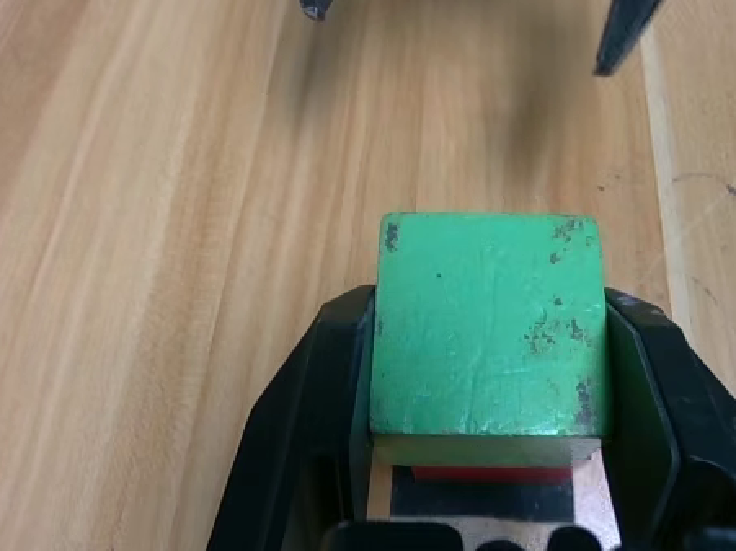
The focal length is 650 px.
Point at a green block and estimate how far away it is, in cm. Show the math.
Pixel: (492, 367)
Endpoints: (374, 339), (606, 339)
Span in the image = 606 - 374 = 232 px
Actual span ≈ 3.9 cm
Depth = focal length · actual span / span in the image = 650 · 3.9 / 232 = 10.9 cm
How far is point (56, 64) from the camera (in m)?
0.24
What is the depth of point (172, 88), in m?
0.24
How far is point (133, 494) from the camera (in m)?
0.17
